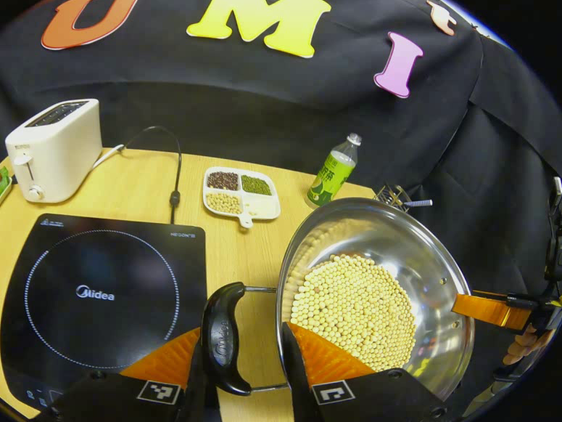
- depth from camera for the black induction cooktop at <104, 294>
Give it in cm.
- I'd estimate 17.8 centimeters.
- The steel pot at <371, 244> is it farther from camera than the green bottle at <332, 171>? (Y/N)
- N
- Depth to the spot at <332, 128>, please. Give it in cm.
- About 65.9 centimeters from the camera.
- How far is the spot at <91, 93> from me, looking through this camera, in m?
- I'd estimate 0.365 meters.
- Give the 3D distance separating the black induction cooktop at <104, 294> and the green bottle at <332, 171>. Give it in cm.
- Just about 44.5 centimeters.
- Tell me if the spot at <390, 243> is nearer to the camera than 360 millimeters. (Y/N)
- Y
